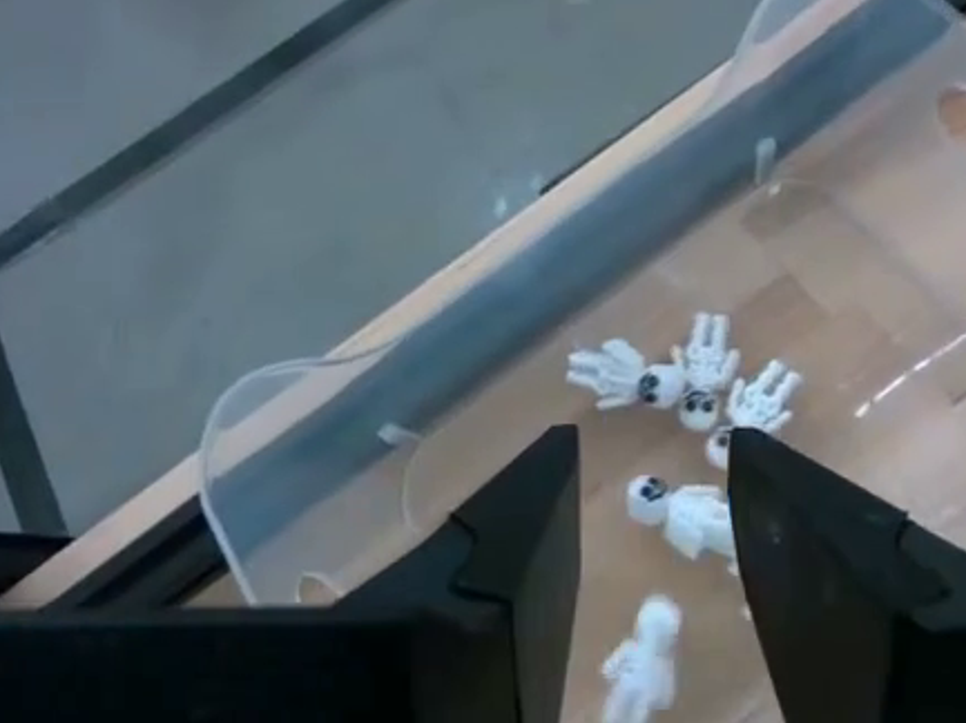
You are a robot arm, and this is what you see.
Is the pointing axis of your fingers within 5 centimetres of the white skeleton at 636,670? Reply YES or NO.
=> NO
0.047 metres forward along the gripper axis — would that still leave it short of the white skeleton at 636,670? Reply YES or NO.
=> YES
